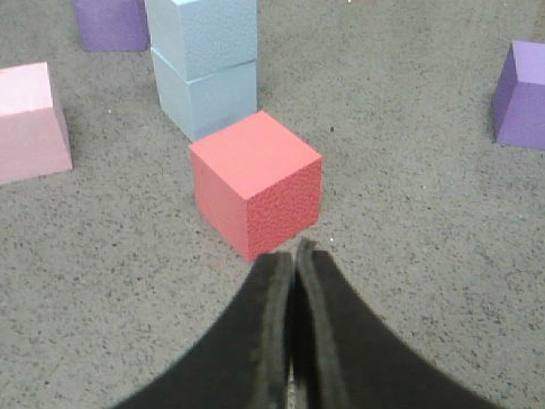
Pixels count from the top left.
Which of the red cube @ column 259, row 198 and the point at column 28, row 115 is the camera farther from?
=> The point at column 28, row 115 is further.
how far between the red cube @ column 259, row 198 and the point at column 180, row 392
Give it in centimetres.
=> I'd say 25.5 centimetres.
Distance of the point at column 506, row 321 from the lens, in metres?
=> 0.327 metres or so.
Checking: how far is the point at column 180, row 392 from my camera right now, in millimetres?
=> Close to 67 millimetres.
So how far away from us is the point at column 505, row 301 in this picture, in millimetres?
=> Somewhere near 336 millimetres.
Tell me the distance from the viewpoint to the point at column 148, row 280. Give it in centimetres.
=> The depth is 34.9 centimetres.
